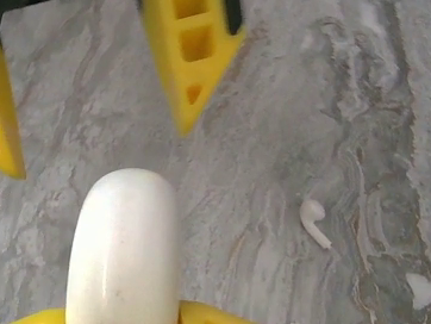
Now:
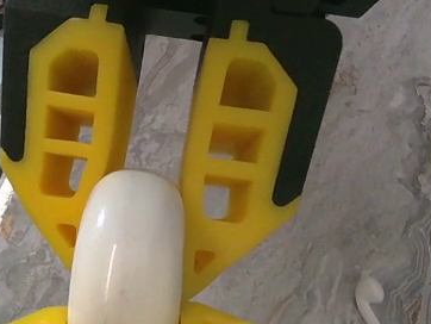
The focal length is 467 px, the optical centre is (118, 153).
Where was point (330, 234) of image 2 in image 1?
[269, 171]
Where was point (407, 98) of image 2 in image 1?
[315, 38]
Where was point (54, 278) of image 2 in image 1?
[28, 266]
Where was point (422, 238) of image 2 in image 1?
[350, 156]
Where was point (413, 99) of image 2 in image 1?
[320, 38]
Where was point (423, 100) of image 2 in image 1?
[329, 37]
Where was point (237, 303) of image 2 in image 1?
[198, 249]
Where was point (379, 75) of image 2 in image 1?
[286, 24]
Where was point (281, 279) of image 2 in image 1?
[233, 220]
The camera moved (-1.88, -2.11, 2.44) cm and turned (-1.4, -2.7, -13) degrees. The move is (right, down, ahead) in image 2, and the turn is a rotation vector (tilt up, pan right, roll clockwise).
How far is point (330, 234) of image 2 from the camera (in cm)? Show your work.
Match in image 1: (269, 171)
Lens distortion: small
With the camera's turn undone = (269, 171) rotated by (1.4, 2.7, 13) degrees = (286, 196)
Disparity in x = 286 - 330 = -44 px
Pixels from centre = 286 - 118 = 168 px
Depth = (focal length · move right - pixels from centre · move ahead) / disparity = (467 · (-1.88) - 168 · 2.44) / (-44) = (-877.96 - 409.92) / (-44) = -1287.88 / (-44) = 29.3 cm
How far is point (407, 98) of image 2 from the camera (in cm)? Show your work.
Match in image 1: (315, 38)
Lens distortion: small
With the camera's turn undone = (315, 38) rotated by (1.4, 2.7, 13) degrees = (365, 74)
Disparity in x = 365 - 407 = -42 px
Pixels from centre = 365 - 118 = 247 px
Depth = (focal length · move right - pixels from centre · move ahead) / disparity = (467 · (-1.88) - 247 · 2.44) / (-42) = (-877.96 - 602.68) / (-42) = -1480.64 / (-42) = 35.3 cm
